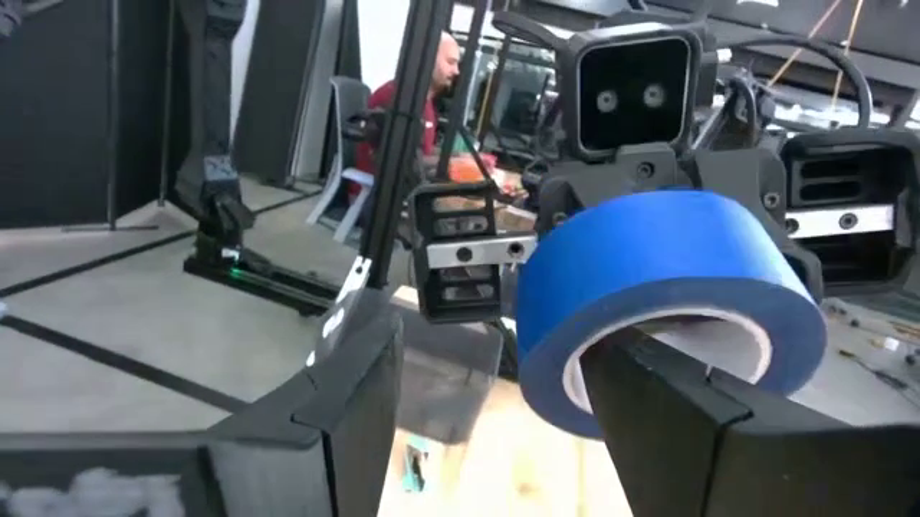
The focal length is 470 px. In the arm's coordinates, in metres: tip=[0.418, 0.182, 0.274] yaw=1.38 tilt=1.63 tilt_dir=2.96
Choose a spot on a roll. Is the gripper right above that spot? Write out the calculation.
Roll: at (661, 273)
Going straight down, the gripper lands at: (502, 335)
Gap right in the image ≈ 0.022 m
Gap up in the image ≈ -0.019 m, after correcting for the viewing angle (in raw pixels, the point is above the landing spot)
Image right, in the arm's axes = (cos(yaw), sin(yaw)) = (cos(1.38), sin(1.38)) = (0.190, 0.982)
Image up, in the arm's axes = (-sin(yaw), cos(yaw)) = (-0.982, 0.190)
Move = gap right × image right + gap up × image up = 0.022 × (0.190, 0.982) + (-0.019) × (-0.982, 0.190) = (0.023, 0.018) m
New position = tip + move = (0.418, 0.182) + (0.023, 0.018) = (0.441, 0.200) m
Distance to move = √(0.023² + 0.018²) = 0.029 m
Lined up (within 0.02 m)? 0.029 ≥ 0.02, so no
